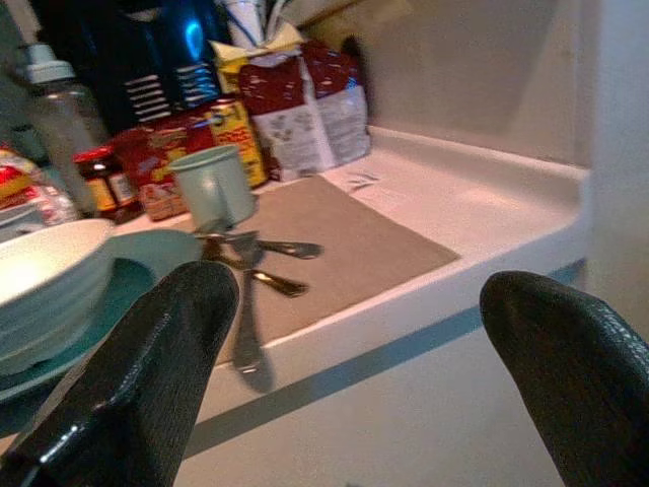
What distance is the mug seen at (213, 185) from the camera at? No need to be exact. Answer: About 44 cm.
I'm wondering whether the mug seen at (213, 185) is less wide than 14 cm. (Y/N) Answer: Y.
